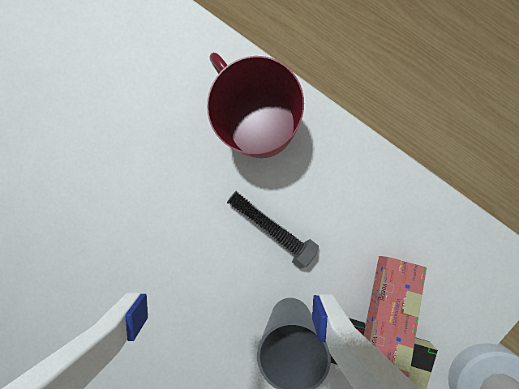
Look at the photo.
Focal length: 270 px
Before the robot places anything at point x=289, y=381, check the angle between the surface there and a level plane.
82 deg.

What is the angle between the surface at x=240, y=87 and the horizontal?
86 deg.

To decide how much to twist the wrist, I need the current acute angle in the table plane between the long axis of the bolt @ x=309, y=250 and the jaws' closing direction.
37 deg.

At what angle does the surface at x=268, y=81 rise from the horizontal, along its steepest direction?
86 deg.

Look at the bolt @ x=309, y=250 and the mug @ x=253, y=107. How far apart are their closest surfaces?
5 cm.

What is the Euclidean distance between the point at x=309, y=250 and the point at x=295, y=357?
12 cm.

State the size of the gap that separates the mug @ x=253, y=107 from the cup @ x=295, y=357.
16 cm.

